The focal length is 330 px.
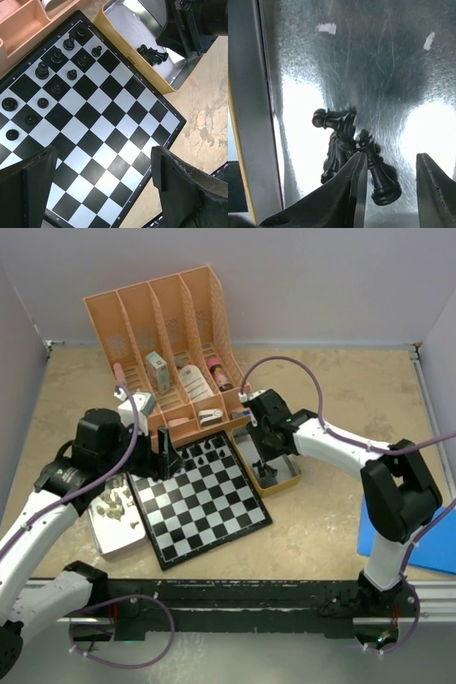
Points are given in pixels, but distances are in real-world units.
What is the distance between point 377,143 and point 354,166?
0.240 feet

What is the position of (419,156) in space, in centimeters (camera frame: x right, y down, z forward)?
(3.3, 1.8, 13.2)

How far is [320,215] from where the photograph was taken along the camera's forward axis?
0.08m

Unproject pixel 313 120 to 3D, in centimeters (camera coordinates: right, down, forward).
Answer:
(-1.5, 0.4, 18.7)

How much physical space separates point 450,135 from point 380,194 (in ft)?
0.18

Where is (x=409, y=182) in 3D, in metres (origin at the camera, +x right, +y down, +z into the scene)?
(0.043, 0.043, 0.199)

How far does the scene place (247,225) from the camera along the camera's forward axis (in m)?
0.04

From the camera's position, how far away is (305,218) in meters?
0.07

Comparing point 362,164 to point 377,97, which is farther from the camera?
point 377,97

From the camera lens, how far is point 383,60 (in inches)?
6.88

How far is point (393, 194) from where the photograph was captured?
0.19m

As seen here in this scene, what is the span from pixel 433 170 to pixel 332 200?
4.0 cm

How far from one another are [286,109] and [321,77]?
0.03 m

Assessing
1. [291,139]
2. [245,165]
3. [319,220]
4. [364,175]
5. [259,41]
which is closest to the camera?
[319,220]

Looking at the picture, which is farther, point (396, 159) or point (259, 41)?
point (396, 159)

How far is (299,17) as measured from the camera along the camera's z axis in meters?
0.17

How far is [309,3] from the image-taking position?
168mm

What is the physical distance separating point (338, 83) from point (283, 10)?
4.5 cm

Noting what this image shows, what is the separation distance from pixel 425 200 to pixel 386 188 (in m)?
0.09

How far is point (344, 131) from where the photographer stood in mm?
184

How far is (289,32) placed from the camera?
0.17 metres

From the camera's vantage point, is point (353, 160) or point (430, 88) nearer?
point (353, 160)

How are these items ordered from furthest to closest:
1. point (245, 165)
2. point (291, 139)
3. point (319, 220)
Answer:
point (291, 139), point (245, 165), point (319, 220)
